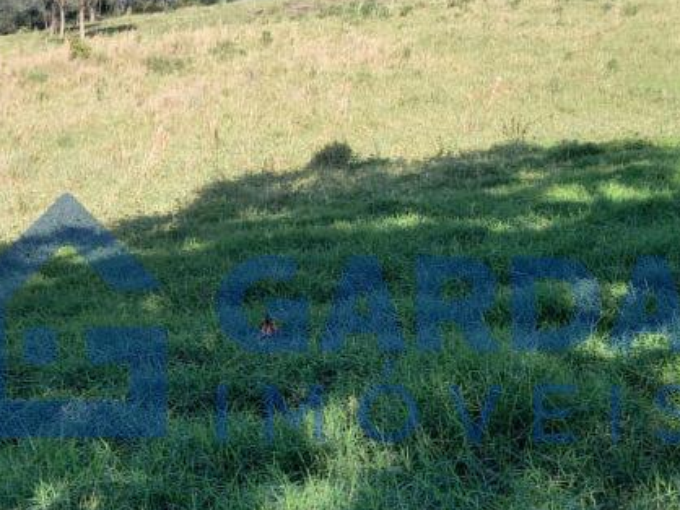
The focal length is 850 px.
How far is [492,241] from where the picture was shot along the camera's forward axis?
21.5 feet

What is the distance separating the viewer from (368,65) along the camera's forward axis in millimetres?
18605

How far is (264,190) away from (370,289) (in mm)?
5307

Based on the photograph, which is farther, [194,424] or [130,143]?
[130,143]

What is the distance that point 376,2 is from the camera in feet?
112

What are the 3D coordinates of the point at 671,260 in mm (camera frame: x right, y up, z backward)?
(2185, -47, -5612)

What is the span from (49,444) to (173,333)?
1594 mm

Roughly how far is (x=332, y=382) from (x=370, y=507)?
128 cm

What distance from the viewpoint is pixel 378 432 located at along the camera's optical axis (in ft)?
11.3

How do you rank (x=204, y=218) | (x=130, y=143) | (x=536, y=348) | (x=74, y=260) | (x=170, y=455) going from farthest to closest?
1. (x=130, y=143)
2. (x=204, y=218)
3. (x=74, y=260)
4. (x=536, y=348)
5. (x=170, y=455)

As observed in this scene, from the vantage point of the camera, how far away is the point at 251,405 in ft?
13.1

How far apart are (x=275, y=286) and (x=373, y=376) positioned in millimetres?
2233

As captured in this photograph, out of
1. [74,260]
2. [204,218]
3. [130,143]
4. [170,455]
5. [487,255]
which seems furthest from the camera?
[130,143]

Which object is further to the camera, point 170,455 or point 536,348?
point 536,348

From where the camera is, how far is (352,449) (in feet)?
10.9

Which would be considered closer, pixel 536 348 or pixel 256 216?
pixel 536 348

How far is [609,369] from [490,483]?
3.44 ft

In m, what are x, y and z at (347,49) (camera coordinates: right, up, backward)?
(0.17, 4.76, -20.14)

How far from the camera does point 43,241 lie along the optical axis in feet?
31.6

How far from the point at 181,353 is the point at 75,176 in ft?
29.7

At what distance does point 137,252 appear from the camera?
314 inches

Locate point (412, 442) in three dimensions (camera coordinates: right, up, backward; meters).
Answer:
(0.29, -0.75, -3.33)

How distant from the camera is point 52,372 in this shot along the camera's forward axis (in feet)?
15.4
